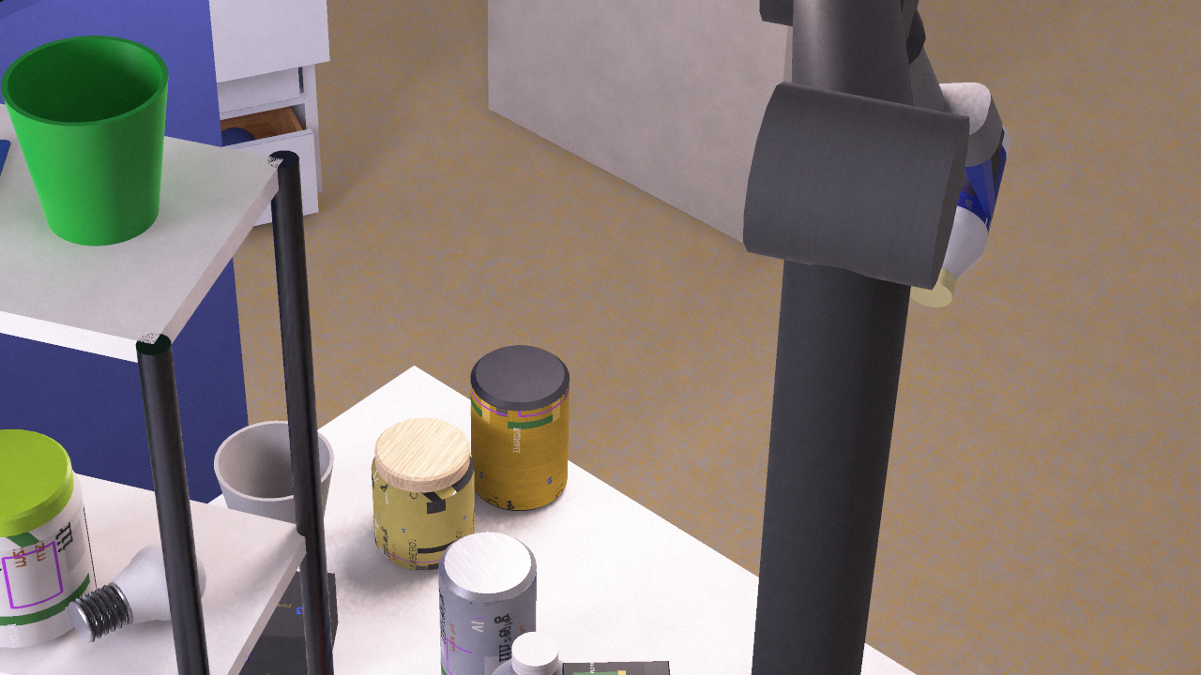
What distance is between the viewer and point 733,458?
291.2 cm

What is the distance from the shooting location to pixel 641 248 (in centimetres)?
324.1

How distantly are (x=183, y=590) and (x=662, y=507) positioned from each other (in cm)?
168.7

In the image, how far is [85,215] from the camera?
1129 millimetres

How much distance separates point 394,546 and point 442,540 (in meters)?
0.037

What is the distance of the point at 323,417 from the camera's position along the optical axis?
2.952 m

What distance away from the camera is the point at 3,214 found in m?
1.163

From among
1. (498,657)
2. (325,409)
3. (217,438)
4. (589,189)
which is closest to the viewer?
(498,657)

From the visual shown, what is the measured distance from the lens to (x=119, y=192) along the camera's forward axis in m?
1.124

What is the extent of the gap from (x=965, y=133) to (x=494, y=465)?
76.0 centimetres

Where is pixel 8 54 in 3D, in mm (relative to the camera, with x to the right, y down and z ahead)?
(-441, -211, 1748)

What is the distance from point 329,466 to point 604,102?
1.664m

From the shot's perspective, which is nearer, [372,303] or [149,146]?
[149,146]

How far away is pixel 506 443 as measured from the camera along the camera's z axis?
1.740 m

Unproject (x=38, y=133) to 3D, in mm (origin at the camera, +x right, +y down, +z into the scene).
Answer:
(-263, -95, 1095)

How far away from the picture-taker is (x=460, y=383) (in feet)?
9.873

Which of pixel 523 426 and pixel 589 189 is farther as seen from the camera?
pixel 589 189

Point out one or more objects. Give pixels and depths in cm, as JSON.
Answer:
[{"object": "jar", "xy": [421, 491], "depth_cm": 168.1}, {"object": "can", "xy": [520, 427], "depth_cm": 172.7}]
